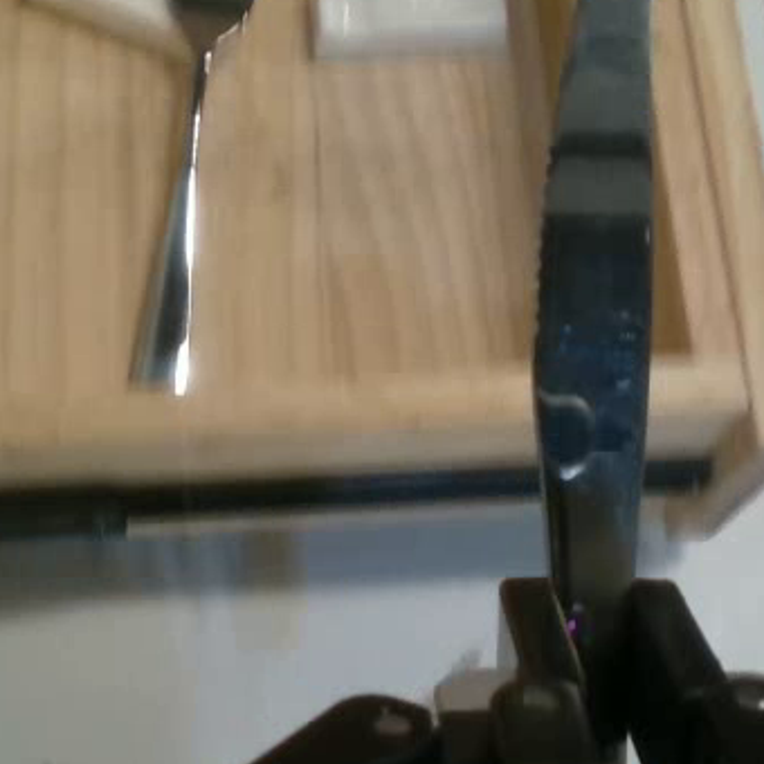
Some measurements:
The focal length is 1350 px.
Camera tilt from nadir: 24°
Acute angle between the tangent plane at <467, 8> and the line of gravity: 87°
